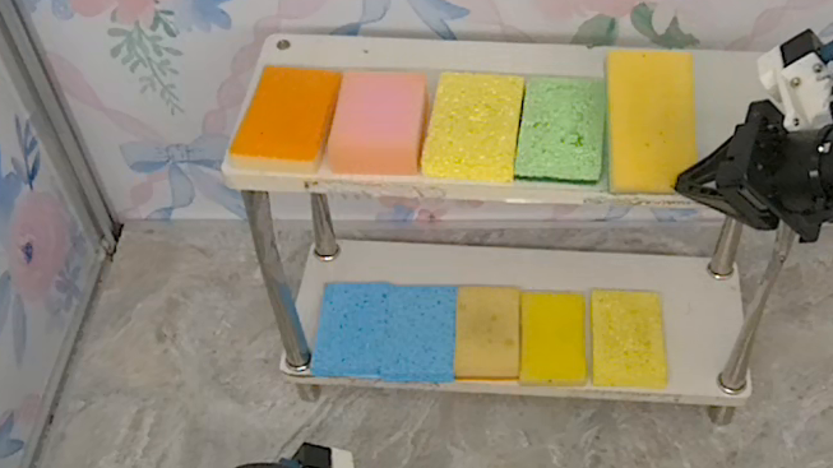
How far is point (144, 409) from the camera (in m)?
1.056
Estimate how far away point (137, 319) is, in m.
1.139
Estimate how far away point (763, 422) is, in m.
1.052
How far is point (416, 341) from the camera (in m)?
1.018
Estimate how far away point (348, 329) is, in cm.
103.0
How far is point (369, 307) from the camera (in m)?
1.045
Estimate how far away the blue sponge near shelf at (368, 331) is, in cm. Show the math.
Physical size ≈ 11.7 cm
Edges: (314, 331), (422, 331)
Size in the image = 422 − 314 = 108 px
Focal length ≈ 950 px
Depth = focal length × physical size / size in the image = 950 × 11.7 / 108 = 102.9 cm
